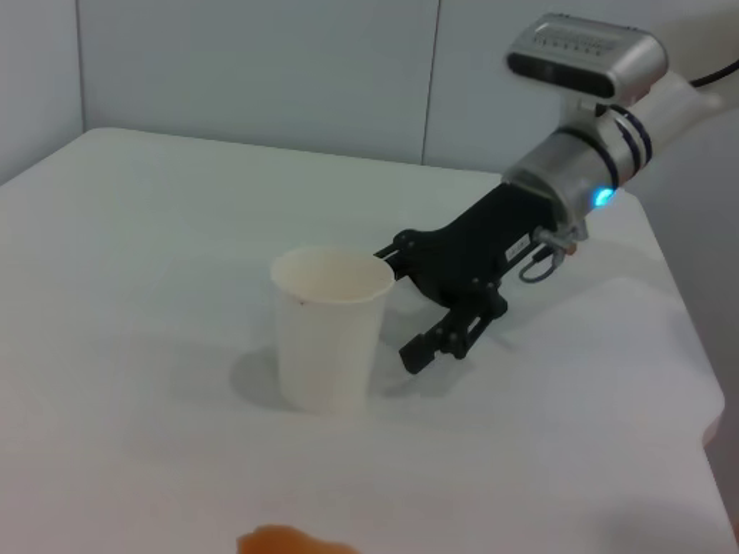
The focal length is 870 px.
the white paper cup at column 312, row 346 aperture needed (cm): 6
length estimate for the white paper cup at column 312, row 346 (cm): 10
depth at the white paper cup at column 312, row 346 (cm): 48
